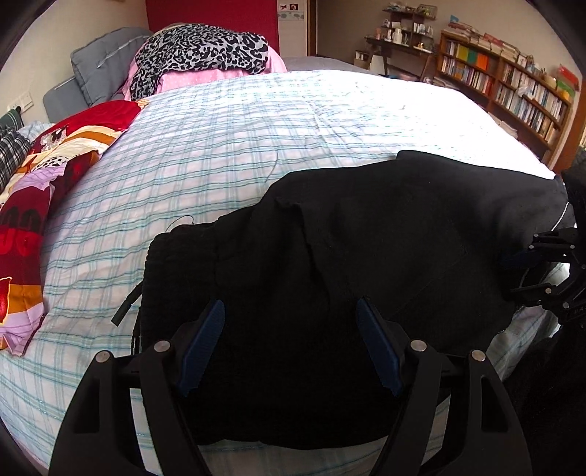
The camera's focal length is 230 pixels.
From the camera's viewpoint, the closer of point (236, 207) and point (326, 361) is point (326, 361).
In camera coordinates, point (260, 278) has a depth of 5in.
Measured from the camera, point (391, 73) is 97in away.
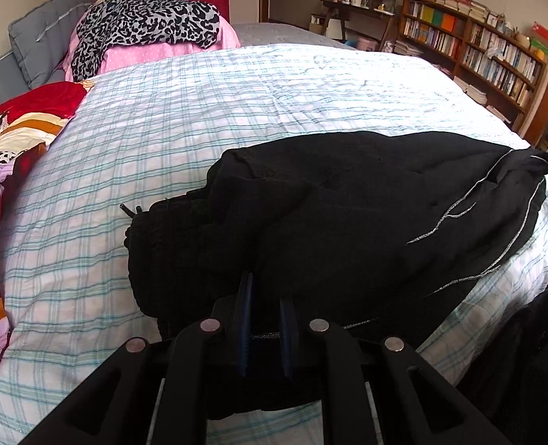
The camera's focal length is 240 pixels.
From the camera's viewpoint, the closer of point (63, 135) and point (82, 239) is point (82, 239).
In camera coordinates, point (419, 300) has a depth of 5in.
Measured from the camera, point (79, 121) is 13in away.
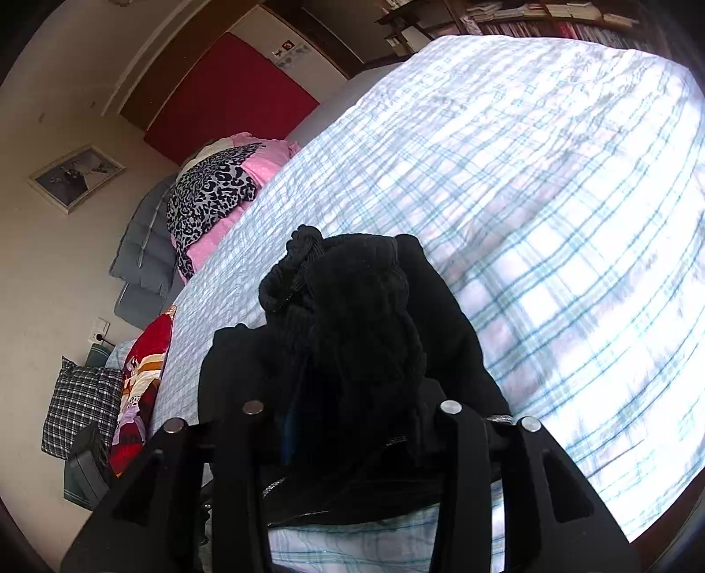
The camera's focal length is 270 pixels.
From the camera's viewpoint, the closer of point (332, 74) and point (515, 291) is point (515, 291).
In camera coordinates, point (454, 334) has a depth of 5in.
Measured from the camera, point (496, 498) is 4in away.
